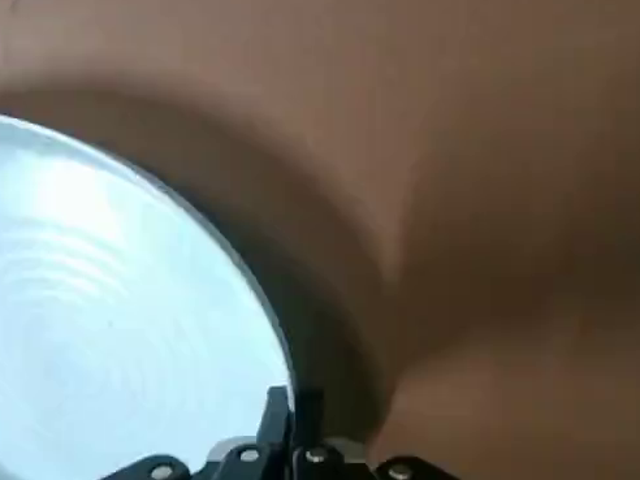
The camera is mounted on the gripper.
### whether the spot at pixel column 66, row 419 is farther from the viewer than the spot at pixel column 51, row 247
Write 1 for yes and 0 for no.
1

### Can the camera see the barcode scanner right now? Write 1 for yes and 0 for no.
0

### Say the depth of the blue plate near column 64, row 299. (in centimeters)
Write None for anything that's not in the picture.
17 cm

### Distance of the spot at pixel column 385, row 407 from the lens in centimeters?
17 cm

